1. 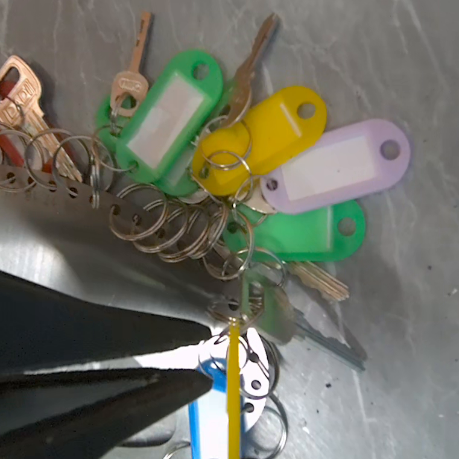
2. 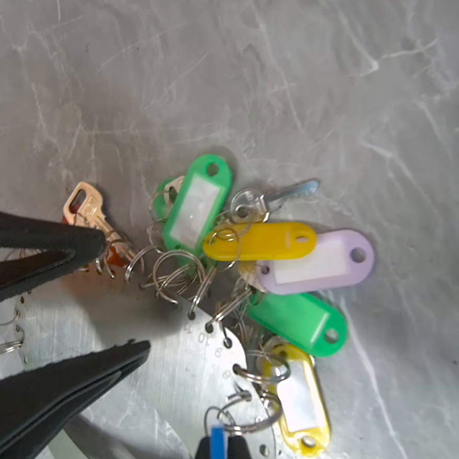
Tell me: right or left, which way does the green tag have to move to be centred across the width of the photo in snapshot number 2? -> Left
